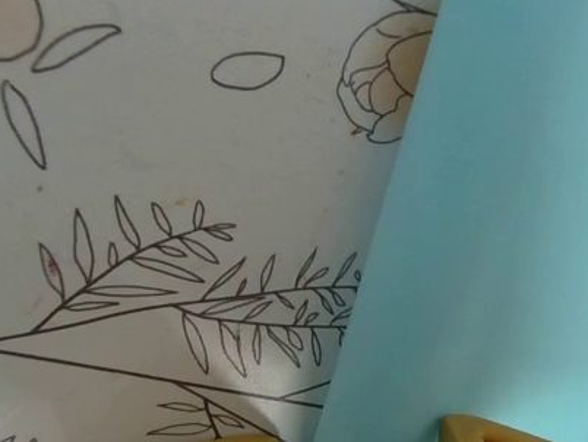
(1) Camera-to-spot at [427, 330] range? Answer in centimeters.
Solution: 8.6
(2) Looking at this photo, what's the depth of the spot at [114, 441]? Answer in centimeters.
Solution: 8.2
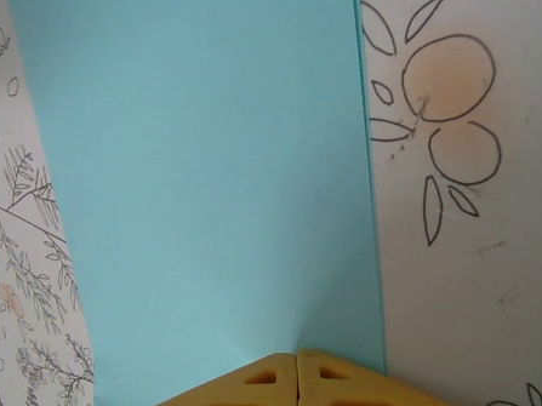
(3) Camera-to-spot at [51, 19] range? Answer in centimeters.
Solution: 11.5
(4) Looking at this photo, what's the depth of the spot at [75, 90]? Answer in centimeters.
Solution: 11.6
